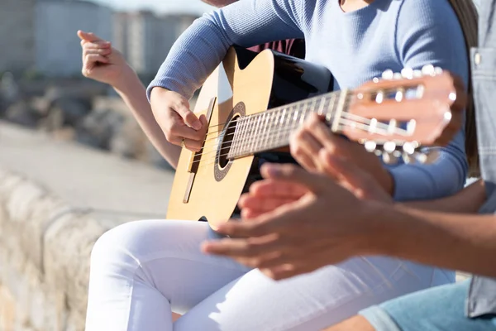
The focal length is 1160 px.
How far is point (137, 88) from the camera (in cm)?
305.9
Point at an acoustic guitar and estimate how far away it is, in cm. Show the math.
Location: (288, 105)
Endpoints: (182, 152), (462, 88)
Apparent size = √((462 - 182)² + (152 - 88)²) = 287 px
True size ≈ 60.0 cm
Distance from the camera = focal length × true size / apparent size = 1160 × 60.0 / 287 = 242.5 cm
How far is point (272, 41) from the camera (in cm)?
280.9
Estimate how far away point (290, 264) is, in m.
1.86
